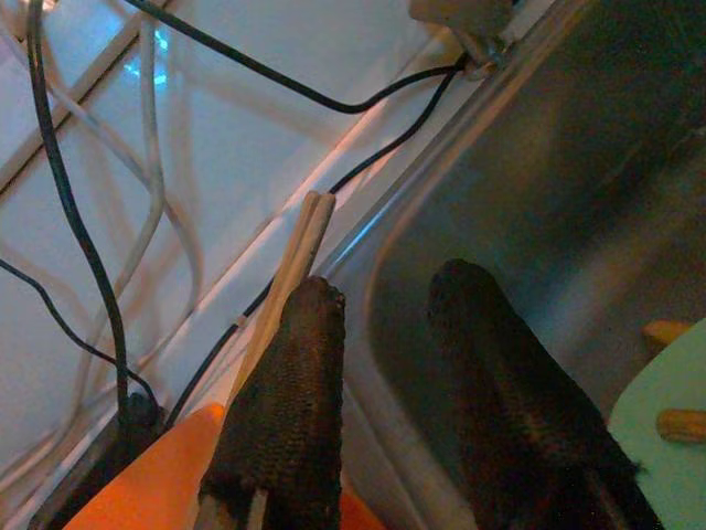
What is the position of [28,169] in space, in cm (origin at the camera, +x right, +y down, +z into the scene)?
(-22.2, -6.7, 29.8)

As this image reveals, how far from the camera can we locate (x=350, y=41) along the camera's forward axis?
13.78 inches

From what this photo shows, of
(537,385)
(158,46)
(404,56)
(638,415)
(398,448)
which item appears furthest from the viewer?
(404,56)

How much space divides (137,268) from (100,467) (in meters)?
0.15

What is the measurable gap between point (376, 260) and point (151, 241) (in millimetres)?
181

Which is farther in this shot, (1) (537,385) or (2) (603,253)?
(2) (603,253)

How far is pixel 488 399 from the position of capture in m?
0.07

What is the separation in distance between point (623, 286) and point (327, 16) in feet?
0.99

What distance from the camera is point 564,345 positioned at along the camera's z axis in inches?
13.06

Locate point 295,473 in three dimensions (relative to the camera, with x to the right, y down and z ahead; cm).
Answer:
(-0.8, 2.6, 5.7)

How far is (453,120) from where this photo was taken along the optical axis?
331 mm

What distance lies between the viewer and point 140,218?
1.101 ft

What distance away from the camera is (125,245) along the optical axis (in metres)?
0.34

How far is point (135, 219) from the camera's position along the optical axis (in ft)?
1.10

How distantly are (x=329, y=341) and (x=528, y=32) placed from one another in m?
0.34

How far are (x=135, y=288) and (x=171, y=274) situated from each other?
29 millimetres

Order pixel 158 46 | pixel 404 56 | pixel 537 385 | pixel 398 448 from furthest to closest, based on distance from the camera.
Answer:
pixel 404 56
pixel 158 46
pixel 398 448
pixel 537 385

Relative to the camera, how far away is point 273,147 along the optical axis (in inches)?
14.18

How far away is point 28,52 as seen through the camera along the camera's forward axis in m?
0.26

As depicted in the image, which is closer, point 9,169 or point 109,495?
point 109,495

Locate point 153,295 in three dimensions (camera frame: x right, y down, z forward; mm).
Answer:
(-166, 22, 363)

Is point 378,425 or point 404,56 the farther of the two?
point 404,56

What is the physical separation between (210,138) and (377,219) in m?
0.14
